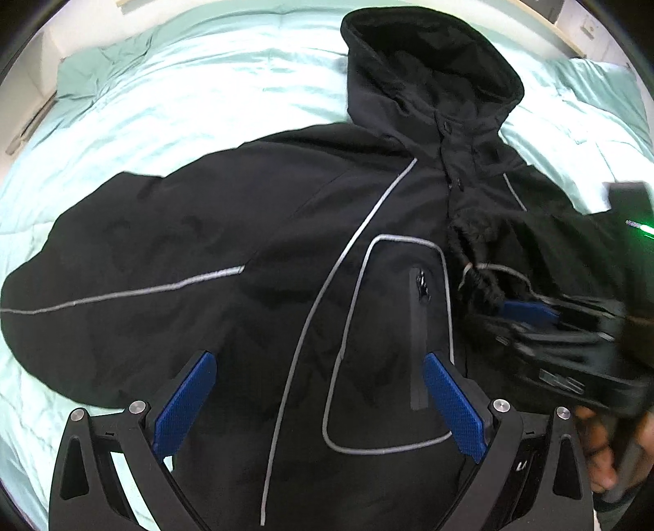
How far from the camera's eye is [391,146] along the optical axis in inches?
8.12

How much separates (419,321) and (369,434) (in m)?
0.09

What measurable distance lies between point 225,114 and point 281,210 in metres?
0.17

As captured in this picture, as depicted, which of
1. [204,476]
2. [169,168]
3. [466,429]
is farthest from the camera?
[169,168]

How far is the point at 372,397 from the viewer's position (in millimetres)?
161

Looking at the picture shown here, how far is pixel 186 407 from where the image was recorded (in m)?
0.08

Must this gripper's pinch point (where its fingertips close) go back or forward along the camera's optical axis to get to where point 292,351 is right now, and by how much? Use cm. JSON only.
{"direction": "forward", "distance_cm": 3.6}

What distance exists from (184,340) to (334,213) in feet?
0.49

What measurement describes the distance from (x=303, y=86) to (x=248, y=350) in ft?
1.02

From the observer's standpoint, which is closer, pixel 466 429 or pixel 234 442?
pixel 466 429

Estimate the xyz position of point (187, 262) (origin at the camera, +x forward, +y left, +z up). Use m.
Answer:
(0.173, 0.103, 0.012)

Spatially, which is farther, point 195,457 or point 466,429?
point 195,457

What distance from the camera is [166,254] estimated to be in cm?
17.1

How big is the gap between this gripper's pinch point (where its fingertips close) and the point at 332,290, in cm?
5.7

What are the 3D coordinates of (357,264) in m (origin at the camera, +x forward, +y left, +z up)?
(0.187, -0.027, 0.010)

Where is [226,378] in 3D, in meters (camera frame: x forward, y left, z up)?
(0.155, 0.065, -0.069)

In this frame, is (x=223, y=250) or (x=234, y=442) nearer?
(x=234, y=442)

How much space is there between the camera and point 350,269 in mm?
186

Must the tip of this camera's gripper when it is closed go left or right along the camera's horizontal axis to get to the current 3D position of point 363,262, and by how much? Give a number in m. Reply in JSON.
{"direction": "right", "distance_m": 0.031}

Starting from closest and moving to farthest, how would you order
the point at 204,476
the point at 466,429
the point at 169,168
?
1. the point at 466,429
2. the point at 204,476
3. the point at 169,168

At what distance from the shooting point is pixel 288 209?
0.628ft

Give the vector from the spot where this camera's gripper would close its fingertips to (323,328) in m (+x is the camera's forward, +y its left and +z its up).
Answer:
(0.043, -0.002, 0.000)

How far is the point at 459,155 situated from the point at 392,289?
0.17m

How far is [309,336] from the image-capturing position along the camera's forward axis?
0.17 m

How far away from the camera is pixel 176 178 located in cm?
19.5

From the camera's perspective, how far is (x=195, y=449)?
0.13m

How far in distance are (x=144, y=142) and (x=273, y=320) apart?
275mm
